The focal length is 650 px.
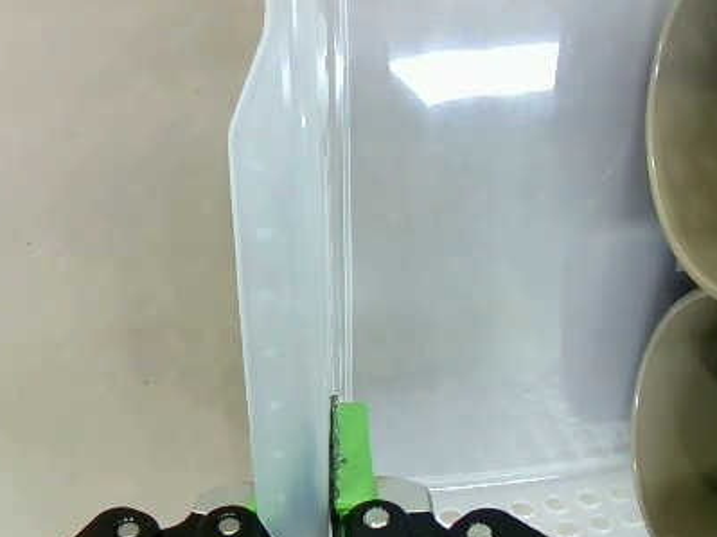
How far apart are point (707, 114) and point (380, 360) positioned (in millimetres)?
115

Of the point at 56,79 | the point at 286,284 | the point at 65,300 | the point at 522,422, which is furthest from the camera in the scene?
the point at 522,422

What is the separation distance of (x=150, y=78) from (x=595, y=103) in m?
0.114

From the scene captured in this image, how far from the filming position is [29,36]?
142 millimetres

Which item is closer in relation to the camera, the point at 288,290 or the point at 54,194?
the point at 288,290

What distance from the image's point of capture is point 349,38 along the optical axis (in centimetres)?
14.7

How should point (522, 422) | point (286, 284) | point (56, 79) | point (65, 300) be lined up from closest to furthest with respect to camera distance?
1. point (286, 284)
2. point (56, 79)
3. point (65, 300)
4. point (522, 422)

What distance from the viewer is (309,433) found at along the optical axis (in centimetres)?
10.5

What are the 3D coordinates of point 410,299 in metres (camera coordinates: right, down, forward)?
(0.014, 0.008, 0.173)

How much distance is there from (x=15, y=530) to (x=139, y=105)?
0.159 m

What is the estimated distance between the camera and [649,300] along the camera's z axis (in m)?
0.182

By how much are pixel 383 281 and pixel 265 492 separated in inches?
3.14

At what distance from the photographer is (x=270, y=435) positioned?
4.00 inches

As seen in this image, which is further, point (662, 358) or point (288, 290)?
point (662, 358)

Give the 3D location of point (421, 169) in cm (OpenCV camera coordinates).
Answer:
(1.6, -2.4, 16.1)

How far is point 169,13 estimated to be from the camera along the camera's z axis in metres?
0.144

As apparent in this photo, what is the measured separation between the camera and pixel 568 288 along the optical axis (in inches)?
6.99

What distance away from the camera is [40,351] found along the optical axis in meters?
0.173

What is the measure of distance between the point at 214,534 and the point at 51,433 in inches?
4.52

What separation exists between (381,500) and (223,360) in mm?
86

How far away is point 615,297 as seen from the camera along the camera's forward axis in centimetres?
18.0

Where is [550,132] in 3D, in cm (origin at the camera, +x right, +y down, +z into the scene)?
(5.0, -3.5, 16.1)

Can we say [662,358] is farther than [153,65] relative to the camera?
Yes
